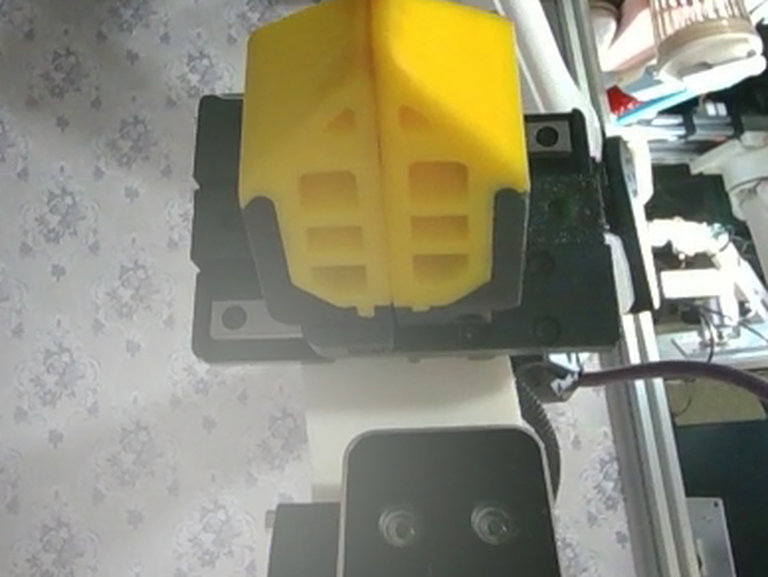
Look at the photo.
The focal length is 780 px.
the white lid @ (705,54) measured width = 0.089 m.
